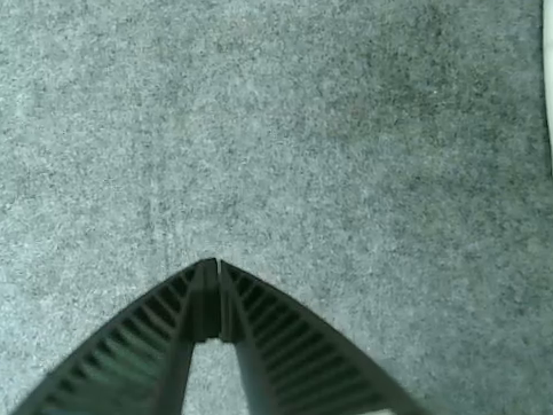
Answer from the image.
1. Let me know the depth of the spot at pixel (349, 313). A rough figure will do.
About 26 centimeters
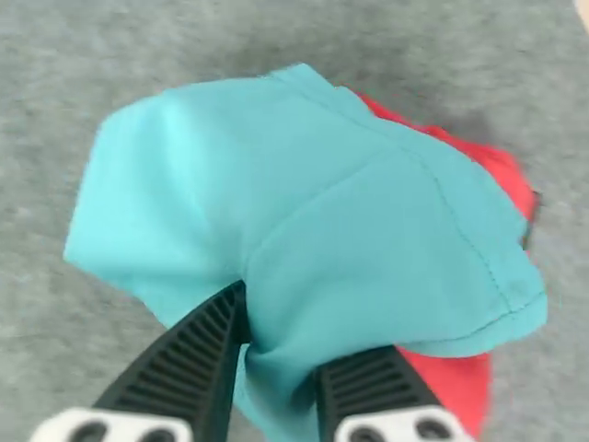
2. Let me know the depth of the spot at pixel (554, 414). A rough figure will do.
About 30 centimeters
